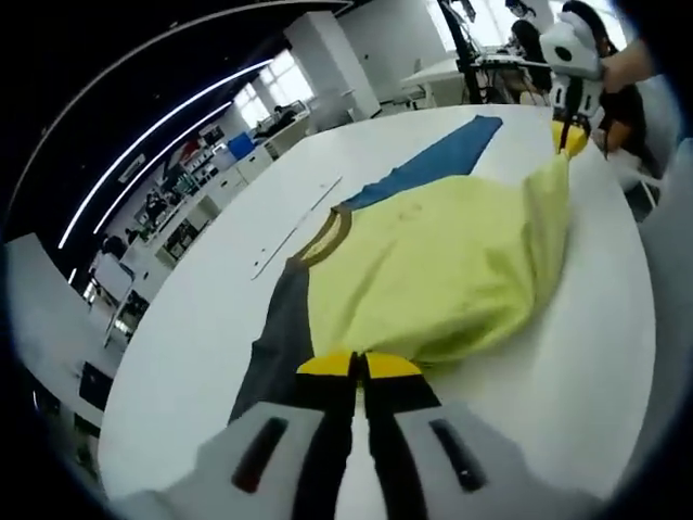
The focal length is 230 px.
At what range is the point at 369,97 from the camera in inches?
139.69

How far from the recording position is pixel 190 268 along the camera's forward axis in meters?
0.612

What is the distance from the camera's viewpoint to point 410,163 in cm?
40.3

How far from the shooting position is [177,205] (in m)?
4.327

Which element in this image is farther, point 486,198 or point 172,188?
point 172,188

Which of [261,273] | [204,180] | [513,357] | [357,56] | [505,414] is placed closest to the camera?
[505,414]

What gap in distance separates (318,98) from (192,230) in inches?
137.83

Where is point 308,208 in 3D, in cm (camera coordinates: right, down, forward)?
(-7.9, -10.4, 45.9)

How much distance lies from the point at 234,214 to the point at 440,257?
70.5 centimetres

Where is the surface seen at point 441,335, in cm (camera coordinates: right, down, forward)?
(6.5, 5.2, 14.1)

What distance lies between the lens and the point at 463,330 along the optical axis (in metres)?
0.140

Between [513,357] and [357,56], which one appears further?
[357,56]

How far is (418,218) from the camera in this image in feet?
0.947

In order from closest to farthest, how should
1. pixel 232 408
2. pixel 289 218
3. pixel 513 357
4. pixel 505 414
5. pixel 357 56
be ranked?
pixel 505 414
pixel 513 357
pixel 232 408
pixel 289 218
pixel 357 56

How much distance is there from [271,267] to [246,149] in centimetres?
235.9

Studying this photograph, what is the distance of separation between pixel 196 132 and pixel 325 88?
13.928 ft

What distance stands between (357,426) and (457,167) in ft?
1.265

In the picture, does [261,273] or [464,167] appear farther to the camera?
[261,273]

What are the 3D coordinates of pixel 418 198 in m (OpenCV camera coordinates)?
(0.105, -0.091, 0.317)

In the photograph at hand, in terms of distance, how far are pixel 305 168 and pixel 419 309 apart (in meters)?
0.609

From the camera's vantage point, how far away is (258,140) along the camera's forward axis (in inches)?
88.12

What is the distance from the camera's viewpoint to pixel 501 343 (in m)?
0.151

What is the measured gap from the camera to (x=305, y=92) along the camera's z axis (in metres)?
4.197
